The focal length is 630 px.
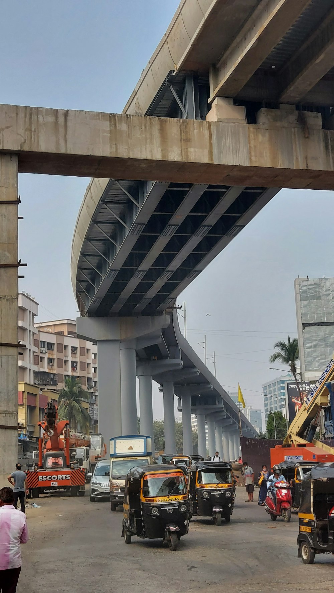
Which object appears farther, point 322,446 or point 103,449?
point 103,449

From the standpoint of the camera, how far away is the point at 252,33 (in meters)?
14.2

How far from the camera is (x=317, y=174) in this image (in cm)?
1528

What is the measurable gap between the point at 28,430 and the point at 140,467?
60.7m

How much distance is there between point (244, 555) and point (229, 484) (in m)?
5.72

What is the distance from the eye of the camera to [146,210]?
83.1ft

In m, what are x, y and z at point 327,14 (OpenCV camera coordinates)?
(3.58, -6.29, 14.10)

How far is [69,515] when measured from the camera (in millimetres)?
22656

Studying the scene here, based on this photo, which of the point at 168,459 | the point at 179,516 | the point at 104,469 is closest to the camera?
the point at 179,516

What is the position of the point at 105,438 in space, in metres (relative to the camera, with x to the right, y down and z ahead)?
(-4.33, 9.90, 44.19)

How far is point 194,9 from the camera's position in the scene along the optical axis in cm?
1552

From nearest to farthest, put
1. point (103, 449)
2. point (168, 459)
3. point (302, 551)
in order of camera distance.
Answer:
point (302, 551) < point (168, 459) < point (103, 449)

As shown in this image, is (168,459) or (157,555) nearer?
(157,555)

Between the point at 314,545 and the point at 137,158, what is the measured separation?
8539mm

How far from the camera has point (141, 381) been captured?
227 ft

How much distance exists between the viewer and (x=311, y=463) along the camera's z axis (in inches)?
800

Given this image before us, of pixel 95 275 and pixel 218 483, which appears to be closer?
pixel 218 483

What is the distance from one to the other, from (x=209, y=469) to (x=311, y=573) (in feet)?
26.5

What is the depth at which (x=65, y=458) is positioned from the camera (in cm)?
3209

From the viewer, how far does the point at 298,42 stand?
1520 centimetres

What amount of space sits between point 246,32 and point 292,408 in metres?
46.3

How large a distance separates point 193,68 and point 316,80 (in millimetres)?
3394

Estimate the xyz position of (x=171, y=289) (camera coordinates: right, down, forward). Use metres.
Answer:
(0.28, -0.44, 39.59)
